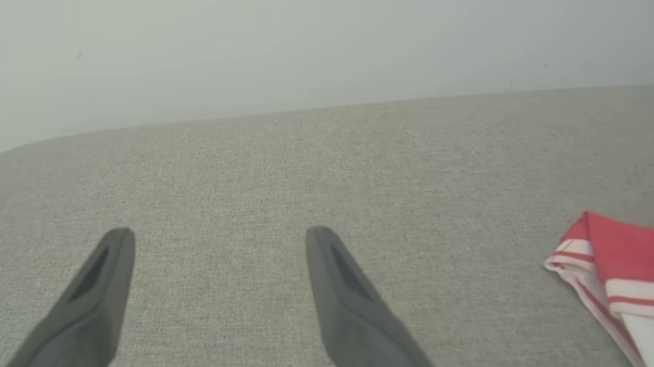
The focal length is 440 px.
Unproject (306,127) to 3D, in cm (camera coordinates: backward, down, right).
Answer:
(-42.3, -5.4, -2.0)

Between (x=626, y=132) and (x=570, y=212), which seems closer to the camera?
(x=570, y=212)

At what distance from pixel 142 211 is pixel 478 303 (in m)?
0.22

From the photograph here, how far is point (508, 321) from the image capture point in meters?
0.22

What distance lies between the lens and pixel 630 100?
429 millimetres

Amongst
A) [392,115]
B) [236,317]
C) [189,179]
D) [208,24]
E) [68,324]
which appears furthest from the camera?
[208,24]

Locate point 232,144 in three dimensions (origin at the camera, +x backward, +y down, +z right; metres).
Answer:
(-0.391, -0.036, -0.086)

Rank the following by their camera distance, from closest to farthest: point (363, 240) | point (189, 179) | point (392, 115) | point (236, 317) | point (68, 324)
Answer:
1. point (68, 324)
2. point (236, 317)
3. point (363, 240)
4. point (189, 179)
5. point (392, 115)

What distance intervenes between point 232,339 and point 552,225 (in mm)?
193

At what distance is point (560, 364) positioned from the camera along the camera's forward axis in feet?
0.66

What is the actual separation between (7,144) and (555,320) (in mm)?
769

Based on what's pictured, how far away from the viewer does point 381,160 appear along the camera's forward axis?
0.35 meters

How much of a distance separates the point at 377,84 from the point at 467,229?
0.39 meters

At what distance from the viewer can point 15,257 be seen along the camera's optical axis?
0.26 metres

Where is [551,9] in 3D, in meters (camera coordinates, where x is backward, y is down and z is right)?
(-0.597, -0.214, 0.271)

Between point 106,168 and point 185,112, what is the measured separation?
10.99 inches

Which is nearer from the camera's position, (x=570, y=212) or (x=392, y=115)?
(x=570, y=212)

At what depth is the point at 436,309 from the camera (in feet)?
0.73

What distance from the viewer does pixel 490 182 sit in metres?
0.31

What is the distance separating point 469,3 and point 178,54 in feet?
1.24

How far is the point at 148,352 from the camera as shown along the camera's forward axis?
19.9 centimetres

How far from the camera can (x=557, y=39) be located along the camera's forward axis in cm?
61.8

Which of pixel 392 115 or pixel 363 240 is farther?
pixel 392 115
